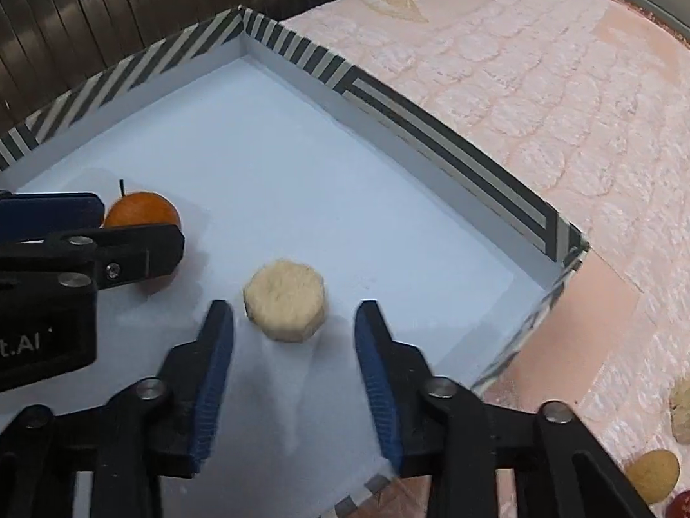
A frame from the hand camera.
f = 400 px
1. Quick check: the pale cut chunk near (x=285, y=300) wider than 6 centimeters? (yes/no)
no
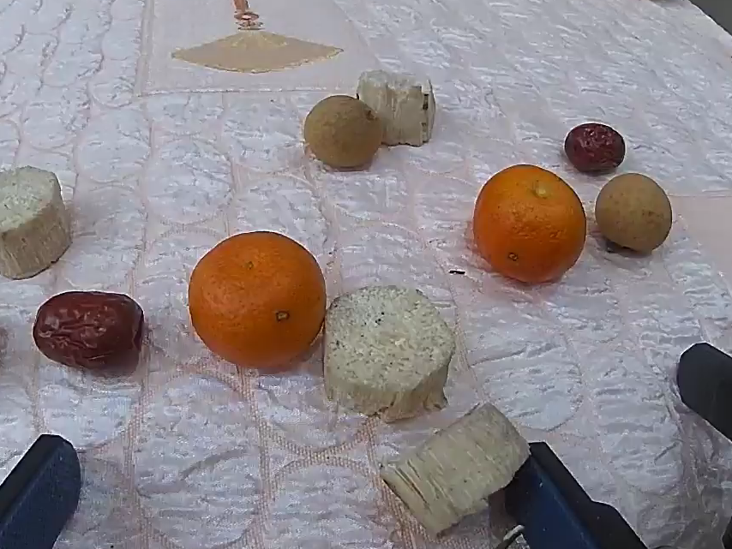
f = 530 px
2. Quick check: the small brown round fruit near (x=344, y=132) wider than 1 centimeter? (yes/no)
yes
